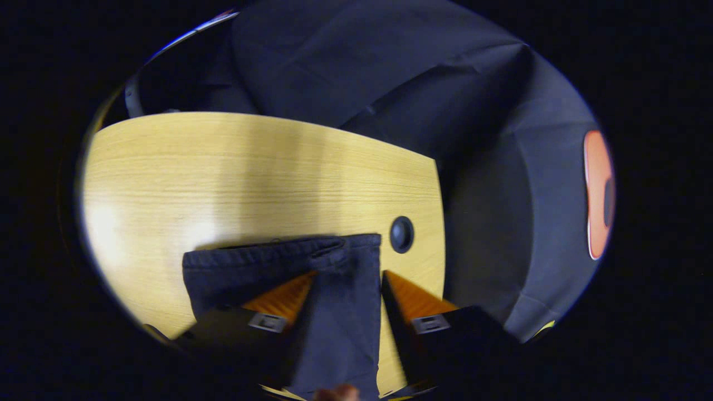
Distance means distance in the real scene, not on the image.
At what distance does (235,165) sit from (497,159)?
0.527 meters

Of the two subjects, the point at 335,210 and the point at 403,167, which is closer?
the point at 335,210

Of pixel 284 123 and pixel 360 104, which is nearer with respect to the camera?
pixel 284 123

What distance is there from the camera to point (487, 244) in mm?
317

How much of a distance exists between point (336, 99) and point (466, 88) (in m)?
0.407

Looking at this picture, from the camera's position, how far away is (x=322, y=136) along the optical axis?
0.783 ft

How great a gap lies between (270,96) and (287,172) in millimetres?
557

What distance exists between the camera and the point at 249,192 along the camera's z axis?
6.57 inches

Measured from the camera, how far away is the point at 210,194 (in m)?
0.140

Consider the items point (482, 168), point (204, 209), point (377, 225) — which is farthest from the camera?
point (482, 168)

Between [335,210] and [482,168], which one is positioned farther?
[482,168]

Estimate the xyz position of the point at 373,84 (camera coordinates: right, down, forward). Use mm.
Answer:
(54, -391, 411)

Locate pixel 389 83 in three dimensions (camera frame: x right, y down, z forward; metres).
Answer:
(0.099, -0.388, 0.396)

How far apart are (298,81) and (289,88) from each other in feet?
0.148

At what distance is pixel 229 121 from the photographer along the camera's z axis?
156 mm

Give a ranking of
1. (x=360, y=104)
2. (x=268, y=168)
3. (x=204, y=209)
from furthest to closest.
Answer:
(x=360, y=104), (x=268, y=168), (x=204, y=209)

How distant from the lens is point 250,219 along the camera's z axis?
16.3 centimetres

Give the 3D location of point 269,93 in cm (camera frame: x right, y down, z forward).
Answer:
(-31.4, -45.7, 48.5)

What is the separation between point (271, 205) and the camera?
0.591 ft

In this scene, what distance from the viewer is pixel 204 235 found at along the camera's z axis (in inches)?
5.05

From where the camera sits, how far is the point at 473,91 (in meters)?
0.330

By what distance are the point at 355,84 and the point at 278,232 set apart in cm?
50.7

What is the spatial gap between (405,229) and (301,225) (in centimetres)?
19.4
